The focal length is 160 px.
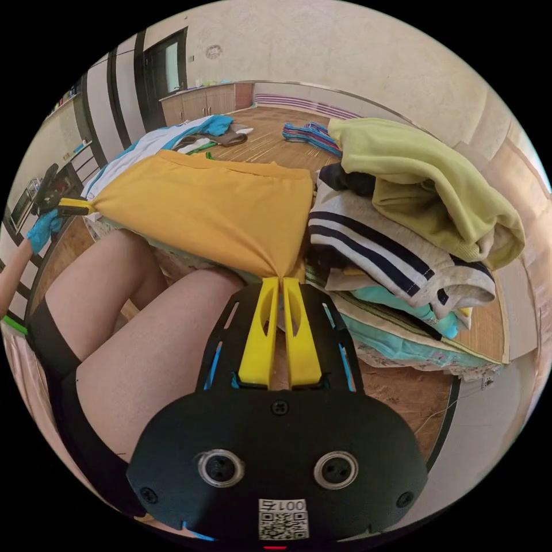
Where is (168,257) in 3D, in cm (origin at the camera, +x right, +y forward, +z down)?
(-28.2, 36.0, -6.0)

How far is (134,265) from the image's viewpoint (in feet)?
1.019

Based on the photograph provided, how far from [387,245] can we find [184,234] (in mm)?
287

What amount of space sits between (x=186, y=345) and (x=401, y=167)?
25.9 centimetres

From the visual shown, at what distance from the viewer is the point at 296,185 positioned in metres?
0.324

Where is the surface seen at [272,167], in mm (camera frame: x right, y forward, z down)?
(-13, 359, -294)

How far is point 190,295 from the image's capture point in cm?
19.6

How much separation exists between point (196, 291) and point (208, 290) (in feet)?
0.055

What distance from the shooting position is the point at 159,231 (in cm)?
24.1

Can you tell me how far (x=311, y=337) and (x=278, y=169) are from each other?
16.42 inches

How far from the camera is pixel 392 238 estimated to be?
139 mm

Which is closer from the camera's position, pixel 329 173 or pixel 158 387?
pixel 158 387

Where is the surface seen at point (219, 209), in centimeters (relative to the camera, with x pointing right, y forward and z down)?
(-10.5, 26.4, -12.7)

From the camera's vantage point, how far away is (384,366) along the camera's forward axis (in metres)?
0.435

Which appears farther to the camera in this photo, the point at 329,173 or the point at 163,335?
the point at 329,173

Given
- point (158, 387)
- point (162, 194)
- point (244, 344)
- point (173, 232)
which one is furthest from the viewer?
point (162, 194)

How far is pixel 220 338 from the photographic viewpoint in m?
0.074

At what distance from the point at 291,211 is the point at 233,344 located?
0.843 ft

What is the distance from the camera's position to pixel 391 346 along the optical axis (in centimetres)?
26.4

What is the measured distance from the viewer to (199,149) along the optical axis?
0.462 meters

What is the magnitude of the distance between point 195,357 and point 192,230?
195 millimetres

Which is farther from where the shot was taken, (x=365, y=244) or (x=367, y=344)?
(x=367, y=344)

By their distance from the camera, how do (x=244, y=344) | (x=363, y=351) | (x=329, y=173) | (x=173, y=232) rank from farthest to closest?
1. (x=363, y=351)
2. (x=173, y=232)
3. (x=329, y=173)
4. (x=244, y=344)
